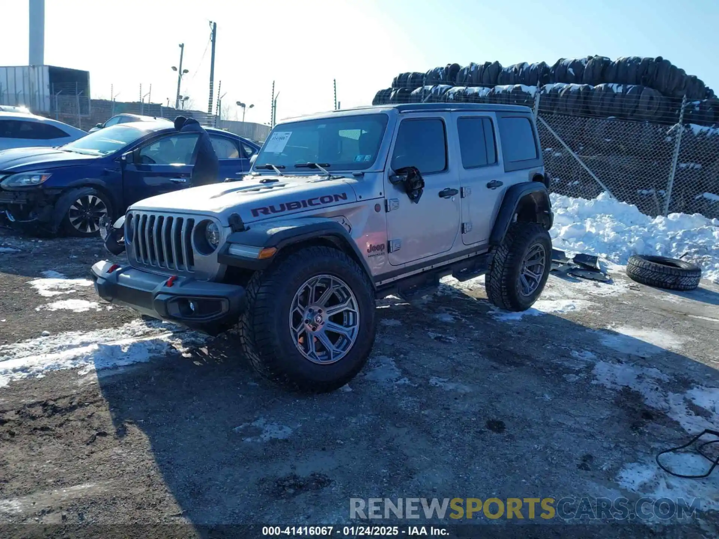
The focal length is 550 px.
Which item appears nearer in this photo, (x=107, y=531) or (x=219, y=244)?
(x=107, y=531)

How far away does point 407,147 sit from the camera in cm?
448

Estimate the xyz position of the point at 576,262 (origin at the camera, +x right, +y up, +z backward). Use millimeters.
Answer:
(3092, 99, -7809)

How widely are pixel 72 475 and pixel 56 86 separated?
27929mm

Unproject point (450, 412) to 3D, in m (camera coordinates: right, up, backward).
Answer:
(0.58, -0.92, -3.53)

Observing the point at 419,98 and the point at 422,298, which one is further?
the point at 419,98

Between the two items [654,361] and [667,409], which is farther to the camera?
[654,361]

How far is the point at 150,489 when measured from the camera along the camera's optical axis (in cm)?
263

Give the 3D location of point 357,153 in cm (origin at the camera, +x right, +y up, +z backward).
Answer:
(-2, 92, -438)

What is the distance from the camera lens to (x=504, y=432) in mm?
3324

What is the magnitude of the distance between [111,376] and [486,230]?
3.51 meters

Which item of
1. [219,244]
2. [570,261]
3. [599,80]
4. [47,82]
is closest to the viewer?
[219,244]

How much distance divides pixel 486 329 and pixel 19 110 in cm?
1753

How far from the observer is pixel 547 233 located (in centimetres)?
595

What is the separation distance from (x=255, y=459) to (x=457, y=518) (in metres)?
1.08

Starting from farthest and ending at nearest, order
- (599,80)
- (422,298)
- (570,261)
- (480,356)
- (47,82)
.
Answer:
(47,82), (599,80), (570,261), (422,298), (480,356)

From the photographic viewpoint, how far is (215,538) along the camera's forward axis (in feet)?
7.68

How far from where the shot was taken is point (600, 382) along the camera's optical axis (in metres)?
4.11

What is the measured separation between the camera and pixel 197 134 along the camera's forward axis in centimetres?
826

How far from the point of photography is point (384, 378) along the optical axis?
396 centimetres

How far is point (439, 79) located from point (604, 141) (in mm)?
5501

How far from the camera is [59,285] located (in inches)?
223

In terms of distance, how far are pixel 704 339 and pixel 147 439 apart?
197 inches
